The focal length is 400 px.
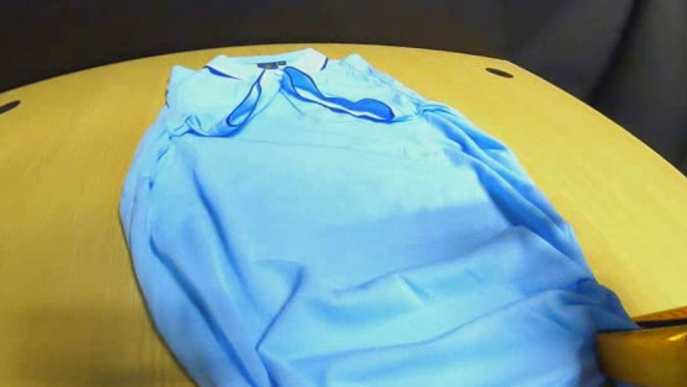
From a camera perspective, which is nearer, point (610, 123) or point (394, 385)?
point (394, 385)

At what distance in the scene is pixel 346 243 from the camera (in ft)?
0.727

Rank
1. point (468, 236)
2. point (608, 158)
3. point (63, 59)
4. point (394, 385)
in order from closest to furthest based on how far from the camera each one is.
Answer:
1. point (394, 385)
2. point (468, 236)
3. point (608, 158)
4. point (63, 59)

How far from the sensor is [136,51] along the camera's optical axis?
568mm

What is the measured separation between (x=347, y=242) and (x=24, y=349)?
19.2 cm

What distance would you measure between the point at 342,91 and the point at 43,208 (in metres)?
0.323

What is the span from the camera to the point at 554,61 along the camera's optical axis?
795 mm

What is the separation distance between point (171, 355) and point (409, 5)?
73.4cm

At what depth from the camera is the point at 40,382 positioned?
122 millimetres

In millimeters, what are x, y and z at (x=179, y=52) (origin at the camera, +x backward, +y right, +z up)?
(-602, -267, 292)

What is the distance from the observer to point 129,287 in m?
0.180

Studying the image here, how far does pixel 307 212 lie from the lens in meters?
0.241

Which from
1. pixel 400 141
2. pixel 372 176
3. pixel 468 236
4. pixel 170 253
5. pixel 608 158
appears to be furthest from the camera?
pixel 608 158

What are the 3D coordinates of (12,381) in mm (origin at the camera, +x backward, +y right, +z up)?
(-118, -159, -91)

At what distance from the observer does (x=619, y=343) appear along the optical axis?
152 mm

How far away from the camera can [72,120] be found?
1.199 feet

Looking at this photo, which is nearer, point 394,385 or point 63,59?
point 394,385

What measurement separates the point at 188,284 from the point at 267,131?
18.8cm

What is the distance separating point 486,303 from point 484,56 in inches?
29.73

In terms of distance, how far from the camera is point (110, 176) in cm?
26.8

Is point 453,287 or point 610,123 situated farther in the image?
point 610,123

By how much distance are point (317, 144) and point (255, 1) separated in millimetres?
435

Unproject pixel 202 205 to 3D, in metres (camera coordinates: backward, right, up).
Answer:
(-0.238, -0.089, -0.006)
